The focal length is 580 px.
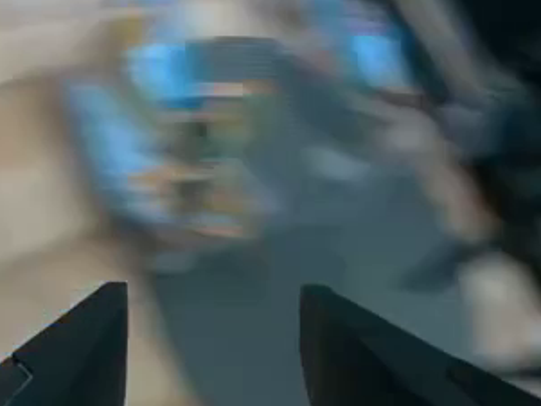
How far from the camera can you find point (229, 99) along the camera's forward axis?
41.8 centimetres

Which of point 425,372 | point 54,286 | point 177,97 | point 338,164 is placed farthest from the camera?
point 338,164

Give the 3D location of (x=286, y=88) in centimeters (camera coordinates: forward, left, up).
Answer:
(51.3, -1.2, 9.8)

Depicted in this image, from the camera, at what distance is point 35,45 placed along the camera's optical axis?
34.5 centimetres

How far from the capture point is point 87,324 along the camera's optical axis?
83 mm

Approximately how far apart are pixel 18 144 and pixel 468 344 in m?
0.419

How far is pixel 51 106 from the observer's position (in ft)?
1.101

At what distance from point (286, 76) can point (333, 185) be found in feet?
0.346

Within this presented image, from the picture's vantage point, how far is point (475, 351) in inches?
21.65

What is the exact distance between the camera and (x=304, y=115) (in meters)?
0.514

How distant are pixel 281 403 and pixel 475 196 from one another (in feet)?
1.305

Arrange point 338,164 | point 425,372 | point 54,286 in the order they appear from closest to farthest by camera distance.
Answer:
point 425,372, point 54,286, point 338,164

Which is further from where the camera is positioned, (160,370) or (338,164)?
(338,164)

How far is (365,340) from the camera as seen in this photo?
8.4 centimetres

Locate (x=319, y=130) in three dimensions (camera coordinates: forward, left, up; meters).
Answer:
(0.521, -0.039, 0.063)

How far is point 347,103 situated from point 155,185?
0.267 metres

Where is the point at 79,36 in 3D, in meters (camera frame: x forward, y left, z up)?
(0.376, 0.128, 0.112)

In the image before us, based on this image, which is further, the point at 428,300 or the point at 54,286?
the point at 428,300

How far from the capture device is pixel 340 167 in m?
0.519

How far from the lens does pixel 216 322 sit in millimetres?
358

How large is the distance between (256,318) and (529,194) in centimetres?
17.1

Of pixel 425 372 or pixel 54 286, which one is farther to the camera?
pixel 54 286

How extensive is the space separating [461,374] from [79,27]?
0.367 meters
